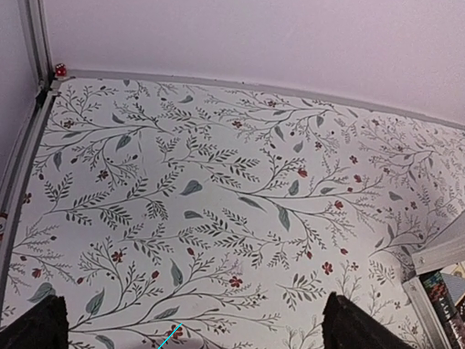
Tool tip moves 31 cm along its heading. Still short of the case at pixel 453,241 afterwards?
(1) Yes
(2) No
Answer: 2
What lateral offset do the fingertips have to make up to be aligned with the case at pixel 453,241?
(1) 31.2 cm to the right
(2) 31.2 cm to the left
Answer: 1
